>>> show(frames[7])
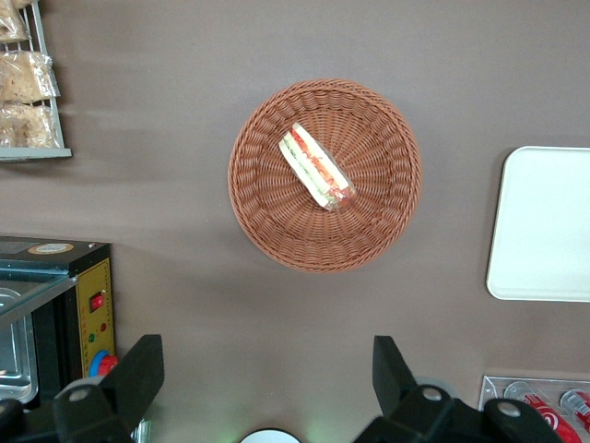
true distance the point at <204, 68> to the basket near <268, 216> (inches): 10
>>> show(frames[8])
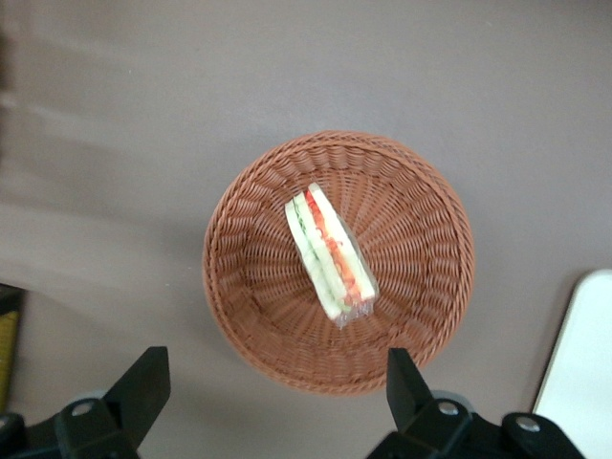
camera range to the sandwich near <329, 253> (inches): 14
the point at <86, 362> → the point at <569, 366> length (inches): 24
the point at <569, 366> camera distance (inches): 19
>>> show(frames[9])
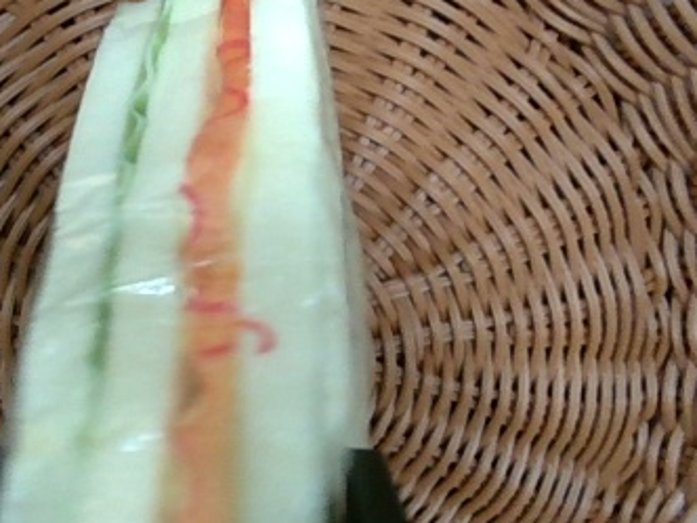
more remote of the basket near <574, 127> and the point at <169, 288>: basket near <574, 127>
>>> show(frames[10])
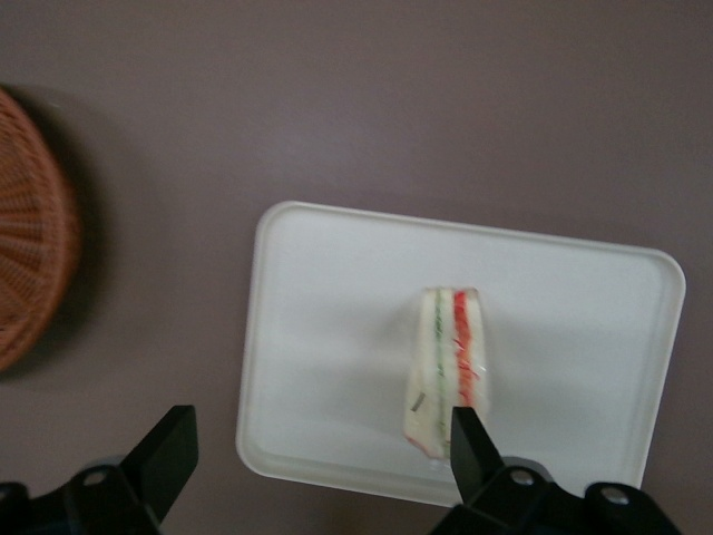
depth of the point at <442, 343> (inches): 15
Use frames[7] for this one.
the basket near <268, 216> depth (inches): 24
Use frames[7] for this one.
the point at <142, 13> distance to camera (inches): 22
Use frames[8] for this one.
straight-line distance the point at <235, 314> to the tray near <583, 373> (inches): 18
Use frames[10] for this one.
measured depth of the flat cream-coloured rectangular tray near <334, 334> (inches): 16
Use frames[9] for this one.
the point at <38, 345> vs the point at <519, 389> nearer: point at <38, 345>
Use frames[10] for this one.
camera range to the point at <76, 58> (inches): 16
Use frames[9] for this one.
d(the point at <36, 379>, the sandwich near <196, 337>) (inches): 1
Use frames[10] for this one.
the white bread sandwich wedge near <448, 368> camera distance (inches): 14
